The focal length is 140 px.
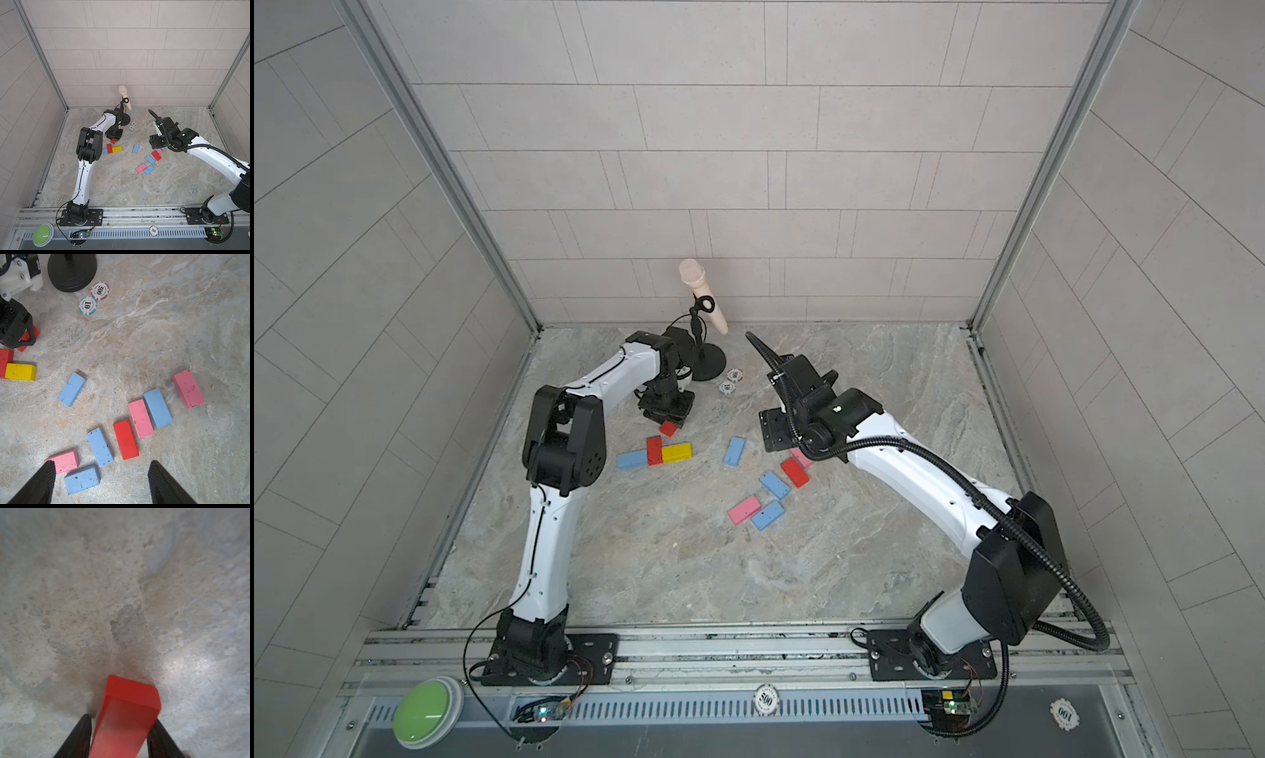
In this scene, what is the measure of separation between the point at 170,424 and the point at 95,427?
0.455 feet

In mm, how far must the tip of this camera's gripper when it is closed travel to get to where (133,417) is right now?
169

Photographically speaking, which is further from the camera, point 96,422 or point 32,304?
point 32,304

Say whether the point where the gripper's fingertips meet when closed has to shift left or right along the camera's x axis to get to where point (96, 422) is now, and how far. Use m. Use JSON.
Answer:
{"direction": "left", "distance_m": 0.041}

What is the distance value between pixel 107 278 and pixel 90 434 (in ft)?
1.033

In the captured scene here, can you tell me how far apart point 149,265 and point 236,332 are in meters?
0.214

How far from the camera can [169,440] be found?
26.6 cm

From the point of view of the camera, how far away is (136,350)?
29.4 centimetres

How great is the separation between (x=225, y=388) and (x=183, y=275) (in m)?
0.224

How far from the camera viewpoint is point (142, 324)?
0.303 meters

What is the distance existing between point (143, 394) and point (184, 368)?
0.091m

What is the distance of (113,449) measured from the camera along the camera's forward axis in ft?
0.850

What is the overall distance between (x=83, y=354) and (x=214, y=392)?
256 mm

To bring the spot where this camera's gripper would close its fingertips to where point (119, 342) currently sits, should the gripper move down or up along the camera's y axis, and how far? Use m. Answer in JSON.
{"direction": "up", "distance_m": 0.125}

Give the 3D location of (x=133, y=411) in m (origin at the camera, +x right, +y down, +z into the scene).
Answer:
(0.014, 0.055, 0.259)

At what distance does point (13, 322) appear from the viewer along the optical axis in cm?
20.3

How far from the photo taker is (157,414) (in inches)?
10.19

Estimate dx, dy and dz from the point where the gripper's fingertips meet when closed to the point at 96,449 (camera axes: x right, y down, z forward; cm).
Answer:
(-3.6, 6.5, 15.4)

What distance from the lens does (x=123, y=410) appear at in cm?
27.2

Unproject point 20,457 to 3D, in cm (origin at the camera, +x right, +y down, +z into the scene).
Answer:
(-21.2, 15.0, 24.8)

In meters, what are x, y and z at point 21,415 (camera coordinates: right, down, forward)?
(-0.218, 0.073, 0.263)

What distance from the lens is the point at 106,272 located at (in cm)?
32.3

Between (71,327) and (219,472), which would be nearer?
(219,472)

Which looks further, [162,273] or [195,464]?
[162,273]

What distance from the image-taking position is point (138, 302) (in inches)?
12.27
